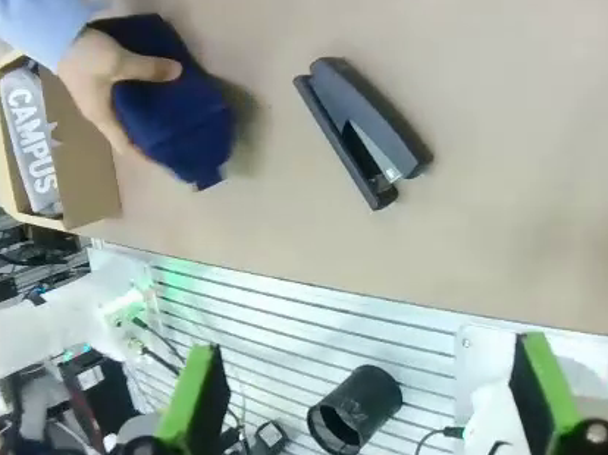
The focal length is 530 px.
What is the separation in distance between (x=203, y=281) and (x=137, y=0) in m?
0.45

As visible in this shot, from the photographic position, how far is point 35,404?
2.31 meters

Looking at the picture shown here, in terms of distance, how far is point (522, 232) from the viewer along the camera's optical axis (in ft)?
1.14

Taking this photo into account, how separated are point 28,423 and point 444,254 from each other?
8.496 ft

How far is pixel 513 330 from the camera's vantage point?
50.7 cm

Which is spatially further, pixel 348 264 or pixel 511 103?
pixel 348 264

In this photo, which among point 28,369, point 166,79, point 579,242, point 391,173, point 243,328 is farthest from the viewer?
point 28,369

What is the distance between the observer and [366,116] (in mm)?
367

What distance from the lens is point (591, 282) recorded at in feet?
1.06

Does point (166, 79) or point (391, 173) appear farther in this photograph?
point (166, 79)

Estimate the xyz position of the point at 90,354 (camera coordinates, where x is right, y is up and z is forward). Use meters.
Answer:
(-0.992, -0.588, 2.268)

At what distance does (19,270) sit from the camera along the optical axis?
223.2cm

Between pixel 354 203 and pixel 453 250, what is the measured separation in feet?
0.30

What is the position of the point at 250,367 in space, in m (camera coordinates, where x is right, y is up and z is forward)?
(-0.087, -0.224, 0.823)

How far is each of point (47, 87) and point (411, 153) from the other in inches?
17.83

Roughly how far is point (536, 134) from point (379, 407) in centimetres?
41.0

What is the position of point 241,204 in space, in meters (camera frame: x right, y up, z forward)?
(-0.061, 0.022, 0.516)

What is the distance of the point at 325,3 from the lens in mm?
389

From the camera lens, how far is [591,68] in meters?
0.28

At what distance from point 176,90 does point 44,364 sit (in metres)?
2.36

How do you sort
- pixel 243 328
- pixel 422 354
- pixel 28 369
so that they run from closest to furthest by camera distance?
pixel 422 354
pixel 243 328
pixel 28 369

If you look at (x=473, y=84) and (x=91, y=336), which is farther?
(x=91, y=336)

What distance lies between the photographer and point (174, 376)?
0.98 m
